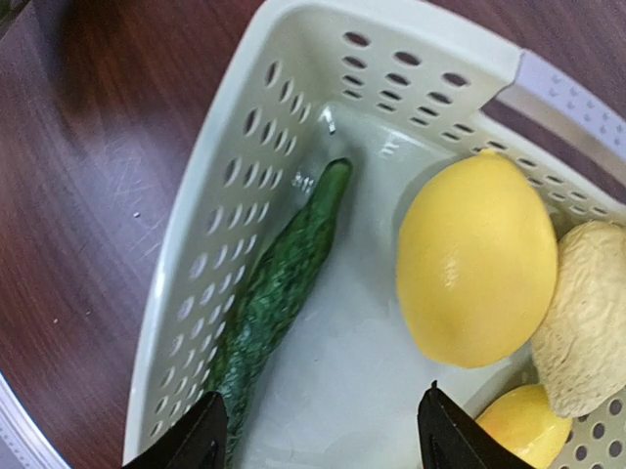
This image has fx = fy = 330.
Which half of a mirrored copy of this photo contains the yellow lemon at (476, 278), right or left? left
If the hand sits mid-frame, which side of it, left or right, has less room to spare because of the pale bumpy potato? right
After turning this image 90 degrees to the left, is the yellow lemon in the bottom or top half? top
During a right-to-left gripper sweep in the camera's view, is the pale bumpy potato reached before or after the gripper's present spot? before
